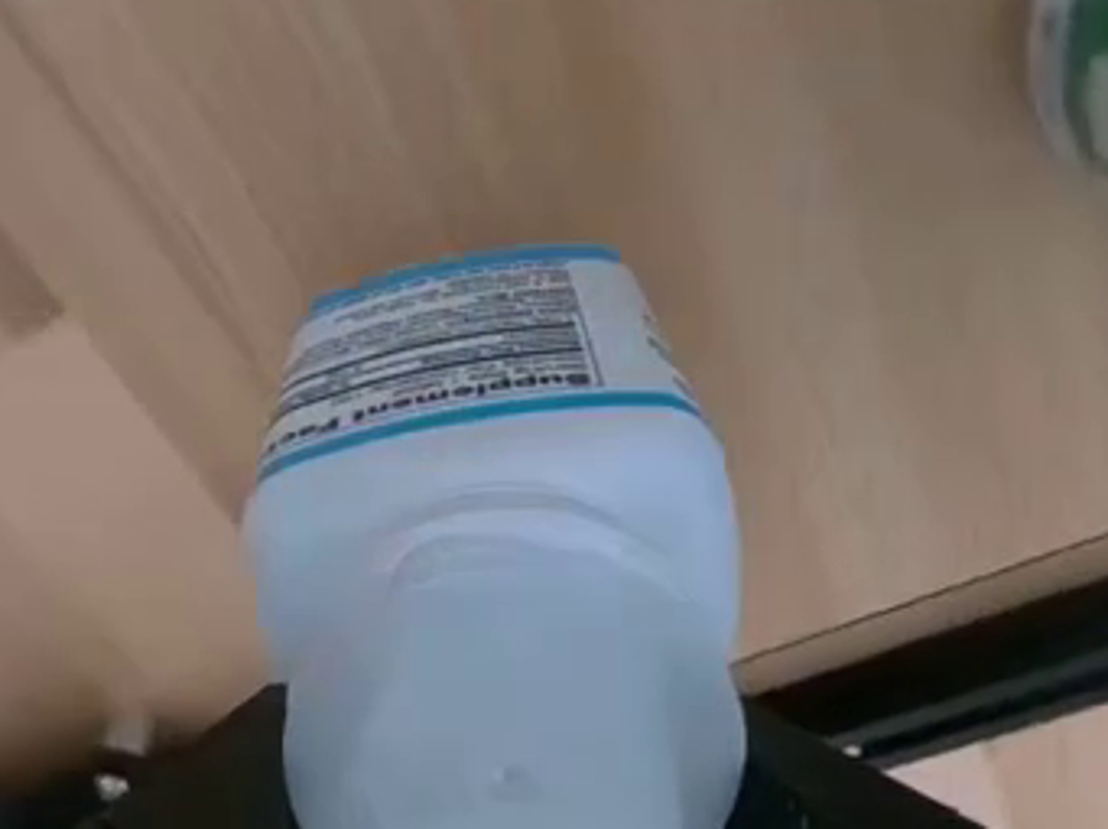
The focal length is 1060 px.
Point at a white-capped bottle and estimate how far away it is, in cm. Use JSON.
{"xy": [489, 515], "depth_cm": 9.2}
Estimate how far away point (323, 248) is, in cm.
16.1
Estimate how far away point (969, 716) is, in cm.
26.3
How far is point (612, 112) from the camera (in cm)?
14.8
